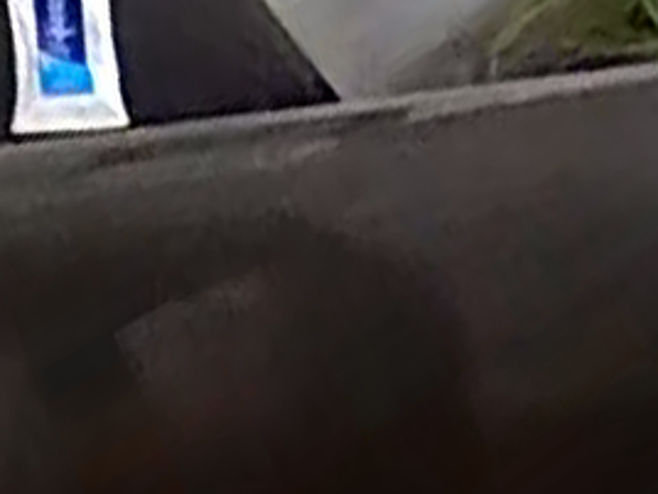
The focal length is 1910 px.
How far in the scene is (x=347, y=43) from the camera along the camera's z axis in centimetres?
179.3

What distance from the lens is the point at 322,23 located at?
1767 millimetres

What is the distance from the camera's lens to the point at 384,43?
1802mm

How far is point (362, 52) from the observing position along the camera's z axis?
1.796 m

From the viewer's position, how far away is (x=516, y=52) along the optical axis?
1.767 m

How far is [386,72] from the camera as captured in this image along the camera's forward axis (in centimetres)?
180.8
